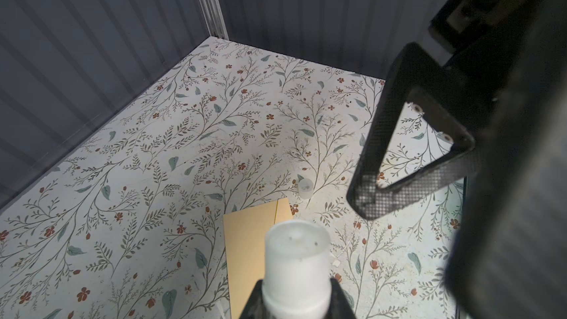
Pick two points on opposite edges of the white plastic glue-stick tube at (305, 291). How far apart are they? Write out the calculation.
True size ≈ 2.3 cm
Edge pixels: (262, 291), (330, 291)
Size in the image = 330 - 262 = 68 px
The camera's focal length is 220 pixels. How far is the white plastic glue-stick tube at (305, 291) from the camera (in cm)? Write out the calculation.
Depth = focal length * true size / size in the image = 220 * 2.3 / 68 = 7.4 cm
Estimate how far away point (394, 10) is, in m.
0.459
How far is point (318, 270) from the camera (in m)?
0.070
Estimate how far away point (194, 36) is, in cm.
65.4
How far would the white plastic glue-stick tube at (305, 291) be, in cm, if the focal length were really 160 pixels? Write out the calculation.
Depth = focal length * true size / size in the image = 160 * 2.3 / 68 = 5.4 cm
